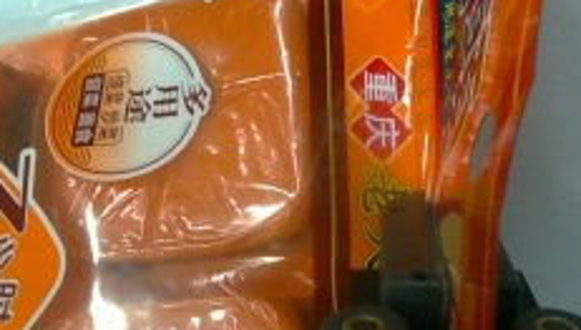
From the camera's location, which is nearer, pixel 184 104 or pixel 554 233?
pixel 554 233

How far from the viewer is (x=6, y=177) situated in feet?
0.43

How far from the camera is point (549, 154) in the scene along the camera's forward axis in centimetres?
10.9

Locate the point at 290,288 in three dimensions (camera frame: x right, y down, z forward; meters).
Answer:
(0.000, 0.024, 0.107)

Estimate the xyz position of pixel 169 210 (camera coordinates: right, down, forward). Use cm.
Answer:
(-2.5, 1.0, 11.9)

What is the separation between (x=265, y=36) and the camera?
0.419 ft

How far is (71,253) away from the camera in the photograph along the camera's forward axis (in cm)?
12.1

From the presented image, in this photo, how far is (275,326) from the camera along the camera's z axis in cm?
10.5

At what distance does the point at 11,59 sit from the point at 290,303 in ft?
0.31

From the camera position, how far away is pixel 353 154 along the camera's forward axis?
113 millimetres

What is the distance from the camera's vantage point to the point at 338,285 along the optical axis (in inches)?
4.05

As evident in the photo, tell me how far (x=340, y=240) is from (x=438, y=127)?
2.9 cm

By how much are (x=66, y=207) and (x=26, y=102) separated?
0.03 m

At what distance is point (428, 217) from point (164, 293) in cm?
5.8

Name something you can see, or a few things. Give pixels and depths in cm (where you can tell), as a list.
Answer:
- strip (433, 152)
- sealed pouches (91, 227): 12.2 cm

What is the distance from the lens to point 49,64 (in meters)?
0.14
